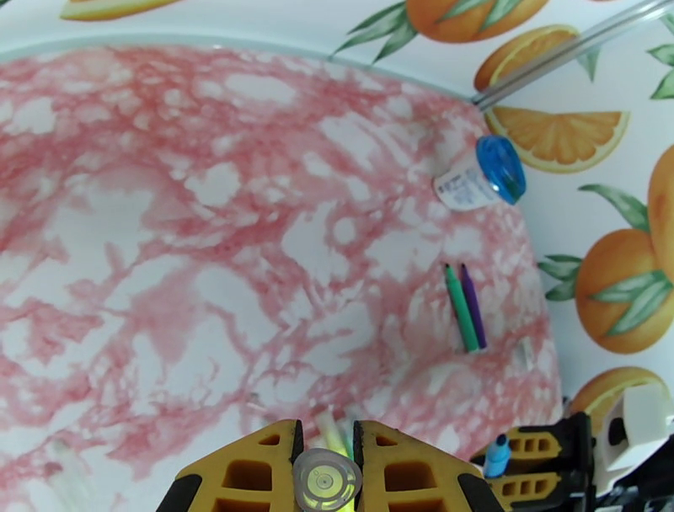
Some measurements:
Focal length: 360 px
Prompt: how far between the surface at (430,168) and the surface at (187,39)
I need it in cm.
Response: 36.1 cm

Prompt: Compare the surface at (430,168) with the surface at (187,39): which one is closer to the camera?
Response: The surface at (187,39)

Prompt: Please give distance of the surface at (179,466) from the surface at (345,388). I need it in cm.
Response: 16.3 cm

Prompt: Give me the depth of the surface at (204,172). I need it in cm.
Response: 28.4 cm

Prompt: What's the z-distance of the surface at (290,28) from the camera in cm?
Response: 37.0 cm

